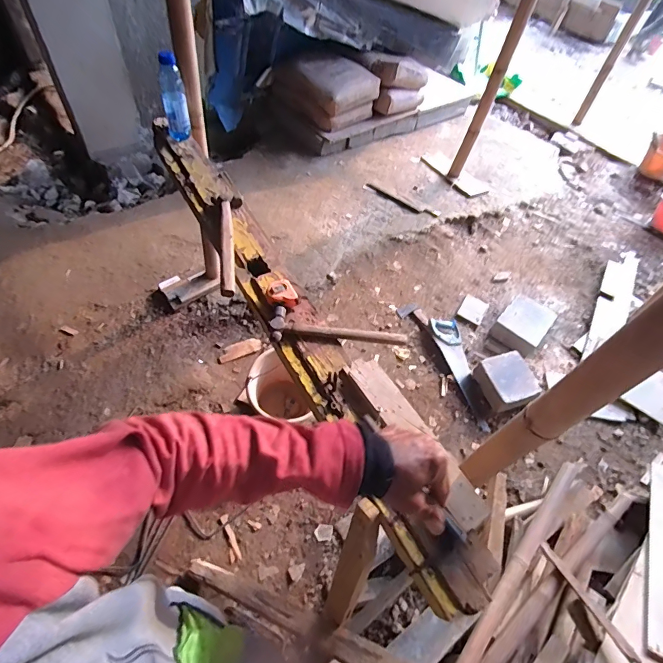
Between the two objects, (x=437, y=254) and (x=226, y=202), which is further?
(x=437, y=254)

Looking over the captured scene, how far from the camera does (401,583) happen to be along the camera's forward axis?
1.066m

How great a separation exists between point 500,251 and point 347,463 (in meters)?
2.519

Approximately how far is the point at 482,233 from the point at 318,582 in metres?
2.206

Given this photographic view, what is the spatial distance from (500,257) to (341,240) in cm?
104.0

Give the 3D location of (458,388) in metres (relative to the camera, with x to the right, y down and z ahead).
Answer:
(0.579, 0.260, 1.869)

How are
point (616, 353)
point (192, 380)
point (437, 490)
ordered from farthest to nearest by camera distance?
point (192, 380), point (616, 353), point (437, 490)

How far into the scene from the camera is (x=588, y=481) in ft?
5.422

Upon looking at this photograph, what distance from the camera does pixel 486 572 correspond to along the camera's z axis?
0.623m

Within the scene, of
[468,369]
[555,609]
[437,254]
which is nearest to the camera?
[555,609]

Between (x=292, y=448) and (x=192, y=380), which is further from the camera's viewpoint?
(x=192, y=380)

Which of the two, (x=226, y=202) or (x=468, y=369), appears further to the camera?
(x=468, y=369)

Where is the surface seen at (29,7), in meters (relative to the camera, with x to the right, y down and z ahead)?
(-1.412, -1.511, 1.909)

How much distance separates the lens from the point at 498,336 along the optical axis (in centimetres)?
202.8

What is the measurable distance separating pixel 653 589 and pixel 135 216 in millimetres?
2860

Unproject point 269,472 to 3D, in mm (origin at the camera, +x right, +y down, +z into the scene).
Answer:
(-58, 132, 382)

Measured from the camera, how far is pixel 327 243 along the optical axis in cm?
226.1

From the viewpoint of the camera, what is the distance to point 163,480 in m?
0.358

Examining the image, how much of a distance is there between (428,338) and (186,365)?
113.5 centimetres

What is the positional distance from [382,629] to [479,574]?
0.898m

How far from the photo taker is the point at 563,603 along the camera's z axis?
1271mm

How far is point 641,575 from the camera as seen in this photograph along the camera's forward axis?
4.223 feet

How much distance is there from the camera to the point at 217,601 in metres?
1.279
